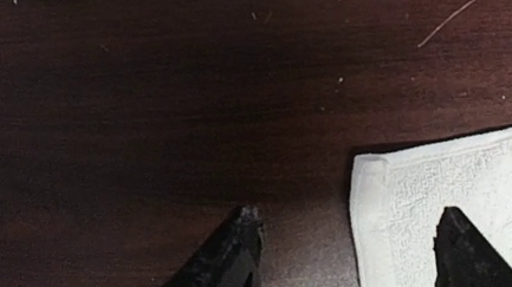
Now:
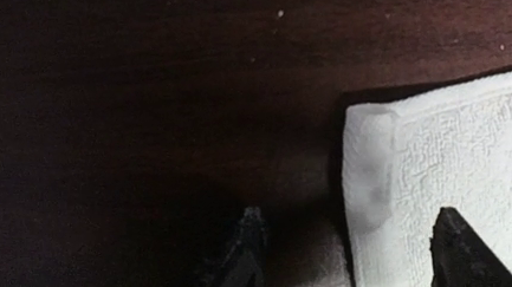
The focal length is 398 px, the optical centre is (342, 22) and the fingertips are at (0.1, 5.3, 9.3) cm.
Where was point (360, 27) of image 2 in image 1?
[393, 87]
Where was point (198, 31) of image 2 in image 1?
[288, 91]
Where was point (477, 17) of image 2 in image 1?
[482, 76]
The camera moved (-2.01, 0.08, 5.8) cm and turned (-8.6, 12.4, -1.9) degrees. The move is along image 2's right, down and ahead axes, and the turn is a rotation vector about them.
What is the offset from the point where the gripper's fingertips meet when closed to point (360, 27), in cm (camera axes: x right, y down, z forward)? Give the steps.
Match in image 1: (393, 87)
Lens distortion: small
Corrected for the turn = (393, 87) rotated by (8.6, -12.4, 1.9) degrees = (305, 27)
Parallax in x = 305 - 360 = -55 px
Pixels from centre = 305 - 342 = -37 px
Depth = (focal length × move right - pixels from centre × move ahead) / parallax = (398 × (-2.01) - (-37) × 5.8) / (-55) = (-799.98 - (-214.6)) / (-55) = -585.38 / (-55) = 10.6 cm
Right of the camera = (x - centre x) × depth / focal length = (360 - 342) × 10.6 / 398 = 0.5 cm
Down from the camera = (y - centre y) × depth / focal length = (27 - 22) × 10.6 / 398 = 0.1 cm
From the fingertips = (right, down, depth) - fingertips = (0.5, 0.1, 10.6) - (0.1, 5.3, 9.3) = (0.4, -5.2, 1.3) cm
If I closed now, would that point be between the fingertips? no
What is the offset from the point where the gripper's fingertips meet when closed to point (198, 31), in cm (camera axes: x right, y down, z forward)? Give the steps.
Match in image 1: (288, 91)
Lens distortion: small
Corrected for the turn = (288, 91) rotated by (8.6, -12.4, 1.9) degrees = (196, 29)
Parallax in x = 196 - 198 = -2 px, too small to triangulate
Depth by eye ≈ 9.5 cm
Right of the camera ≈ -3.6 cm
Down from the camera ≈ 0.2 cm
From the fingertips = (right, down, depth) - fingertips = (-3.6, 0.2, 9.5) - (0.1, 5.3, 9.3) = (-3.7, -5.1, 0.2) cm
If I closed now, would that point be between the fingertips? no
